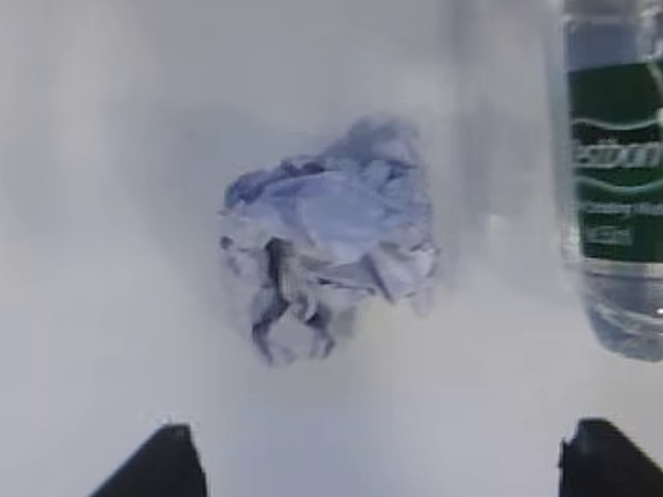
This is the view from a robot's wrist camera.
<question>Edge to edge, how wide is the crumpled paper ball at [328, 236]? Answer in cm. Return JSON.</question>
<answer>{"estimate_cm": 6.9}</answer>
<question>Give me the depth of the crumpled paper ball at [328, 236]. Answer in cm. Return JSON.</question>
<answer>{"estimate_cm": 23.7}</answer>
